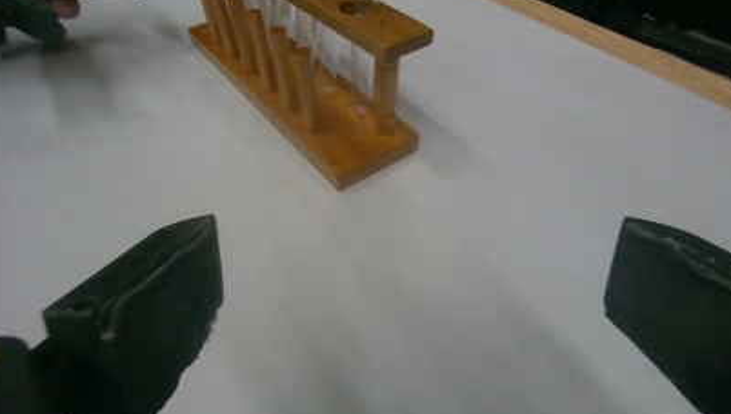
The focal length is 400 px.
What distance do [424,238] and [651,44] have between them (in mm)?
2008

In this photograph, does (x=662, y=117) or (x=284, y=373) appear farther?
(x=662, y=117)

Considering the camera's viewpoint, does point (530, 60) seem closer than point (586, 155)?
No

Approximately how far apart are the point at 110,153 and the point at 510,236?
0.268 metres

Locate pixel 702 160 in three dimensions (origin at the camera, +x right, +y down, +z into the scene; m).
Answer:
(0.238, -0.033, 0.272)

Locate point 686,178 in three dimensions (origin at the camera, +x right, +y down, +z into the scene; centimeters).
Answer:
(21.6, -1.9, 26.0)

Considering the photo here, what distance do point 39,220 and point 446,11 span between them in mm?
407

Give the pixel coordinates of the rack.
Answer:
[315,80]

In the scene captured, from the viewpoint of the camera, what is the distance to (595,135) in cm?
29.0

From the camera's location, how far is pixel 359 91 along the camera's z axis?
271 mm

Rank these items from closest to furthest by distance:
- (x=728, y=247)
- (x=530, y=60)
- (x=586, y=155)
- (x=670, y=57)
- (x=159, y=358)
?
(x=159, y=358) < (x=728, y=247) < (x=586, y=155) < (x=530, y=60) < (x=670, y=57)

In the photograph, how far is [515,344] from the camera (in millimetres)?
185

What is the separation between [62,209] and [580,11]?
169.2 centimetres

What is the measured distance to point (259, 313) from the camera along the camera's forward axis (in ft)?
0.638

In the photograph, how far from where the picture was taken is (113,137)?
0.283 meters

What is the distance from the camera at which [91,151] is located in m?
0.273

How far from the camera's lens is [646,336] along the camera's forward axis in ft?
0.246

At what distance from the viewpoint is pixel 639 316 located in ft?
0.251
